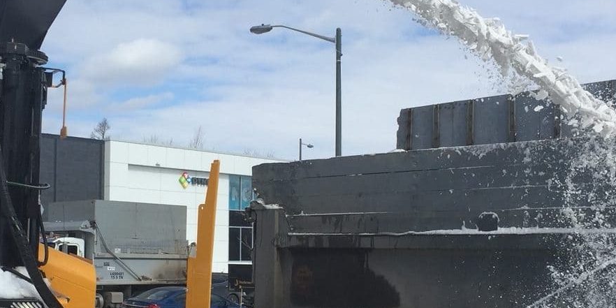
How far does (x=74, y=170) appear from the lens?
36.7 metres

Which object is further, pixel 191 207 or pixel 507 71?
pixel 191 207

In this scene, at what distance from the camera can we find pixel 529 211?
6.70m

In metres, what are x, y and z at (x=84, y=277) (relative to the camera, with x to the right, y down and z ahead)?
(-1.22, 0.68, 4.84)

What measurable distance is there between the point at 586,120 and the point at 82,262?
3693mm

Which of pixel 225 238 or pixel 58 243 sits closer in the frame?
pixel 58 243

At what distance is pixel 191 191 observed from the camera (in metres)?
39.5

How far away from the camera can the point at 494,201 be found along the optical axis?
696 cm

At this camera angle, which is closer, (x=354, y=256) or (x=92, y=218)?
(x=354, y=256)

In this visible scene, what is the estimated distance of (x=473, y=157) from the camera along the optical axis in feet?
23.6

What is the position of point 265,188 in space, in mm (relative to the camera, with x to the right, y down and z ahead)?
(-436, 353, 9065)

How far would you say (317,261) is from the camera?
27.5ft

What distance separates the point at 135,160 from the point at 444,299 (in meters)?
32.0

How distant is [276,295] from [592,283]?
3.42 meters

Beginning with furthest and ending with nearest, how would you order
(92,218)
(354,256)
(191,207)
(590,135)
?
1. (191,207)
2. (92,218)
3. (354,256)
4. (590,135)

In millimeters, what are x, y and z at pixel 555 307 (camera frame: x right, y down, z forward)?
(1731, 1078, 6403)

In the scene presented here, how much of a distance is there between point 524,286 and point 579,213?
0.69m

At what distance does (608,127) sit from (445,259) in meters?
1.64

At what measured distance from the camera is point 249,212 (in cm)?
917

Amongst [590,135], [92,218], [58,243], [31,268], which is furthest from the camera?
[92,218]

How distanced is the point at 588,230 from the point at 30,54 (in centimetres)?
392

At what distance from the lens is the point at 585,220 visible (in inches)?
250

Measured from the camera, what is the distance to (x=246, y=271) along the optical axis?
848 inches
